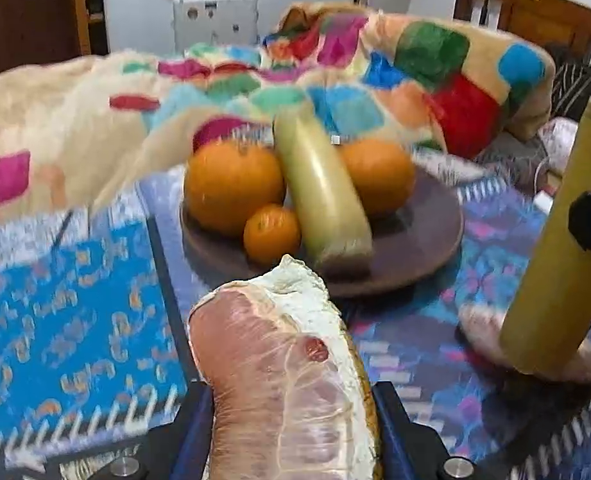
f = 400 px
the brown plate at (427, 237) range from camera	25.4 cm
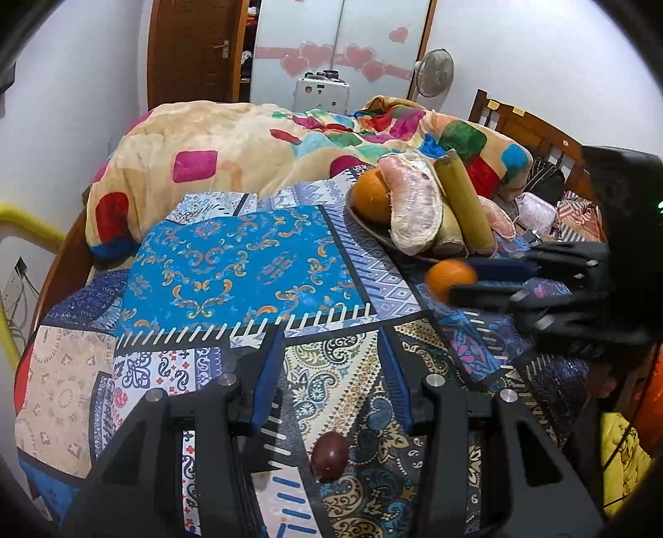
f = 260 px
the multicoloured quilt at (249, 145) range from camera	46.8 cm
